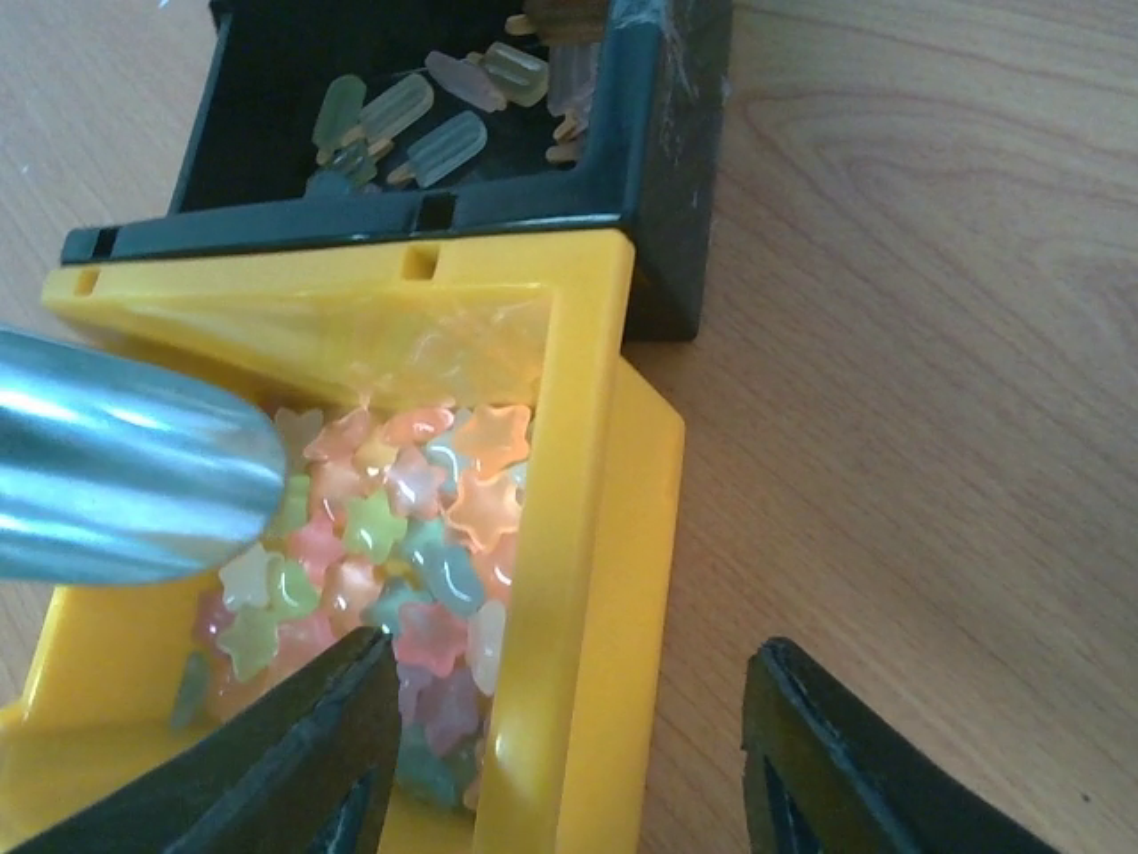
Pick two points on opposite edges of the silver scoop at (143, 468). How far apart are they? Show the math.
Actual size ≈ 5.4 cm
Edge pixels: (143, 363), (143, 582)
Apparent size = 582 - 363 = 219 px
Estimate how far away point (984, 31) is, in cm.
16.6
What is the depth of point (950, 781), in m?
0.06
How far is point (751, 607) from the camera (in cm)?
15.5
